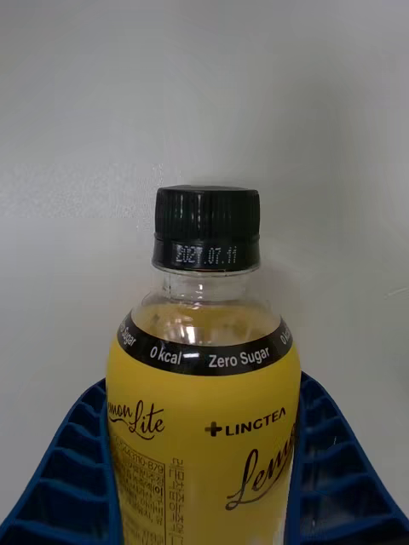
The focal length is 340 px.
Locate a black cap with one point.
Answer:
(208, 223)

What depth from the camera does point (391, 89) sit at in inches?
4.87

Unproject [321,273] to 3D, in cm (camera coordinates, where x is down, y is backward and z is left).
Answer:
(0.0, -14.2, -5.0)

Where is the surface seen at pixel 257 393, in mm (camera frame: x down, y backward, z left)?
(34, -95, -15)

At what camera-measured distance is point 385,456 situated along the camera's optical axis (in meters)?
0.17

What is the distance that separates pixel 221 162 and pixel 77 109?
0.187 feet

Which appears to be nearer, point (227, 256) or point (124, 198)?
point (227, 256)

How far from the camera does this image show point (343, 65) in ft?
0.40

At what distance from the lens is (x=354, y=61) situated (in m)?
0.12

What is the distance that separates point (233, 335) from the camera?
0.322 feet

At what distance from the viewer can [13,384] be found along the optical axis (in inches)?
6.02

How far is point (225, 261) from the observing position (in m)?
0.10

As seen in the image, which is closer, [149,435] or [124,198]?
[149,435]

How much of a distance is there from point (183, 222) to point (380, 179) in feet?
0.28

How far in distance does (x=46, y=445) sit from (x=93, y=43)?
177 mm

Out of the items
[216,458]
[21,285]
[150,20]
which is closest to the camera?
[216,458]

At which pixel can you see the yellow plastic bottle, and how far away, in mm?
(204, 443), 93 mm

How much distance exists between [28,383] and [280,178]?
0.14 meters

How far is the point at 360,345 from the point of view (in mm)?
151
